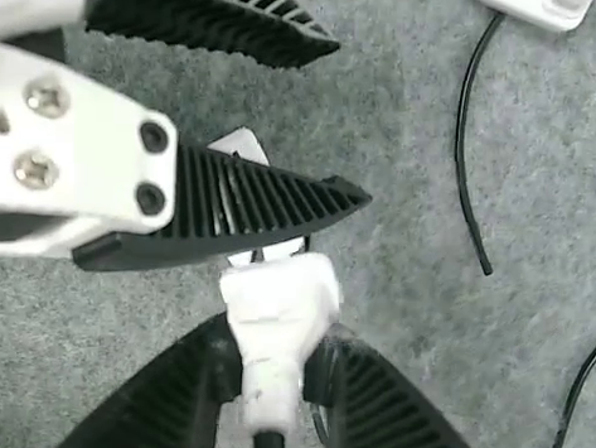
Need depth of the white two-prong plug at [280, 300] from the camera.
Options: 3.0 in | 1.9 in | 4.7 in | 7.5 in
4.7 in
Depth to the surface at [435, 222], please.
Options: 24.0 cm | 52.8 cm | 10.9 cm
24.0 cm
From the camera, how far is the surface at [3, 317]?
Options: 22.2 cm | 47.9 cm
22.2 cm
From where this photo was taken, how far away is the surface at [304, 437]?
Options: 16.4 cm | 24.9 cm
24.9 cm
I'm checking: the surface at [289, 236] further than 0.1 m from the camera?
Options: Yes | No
Yes
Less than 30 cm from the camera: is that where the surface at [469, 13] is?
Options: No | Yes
Yes
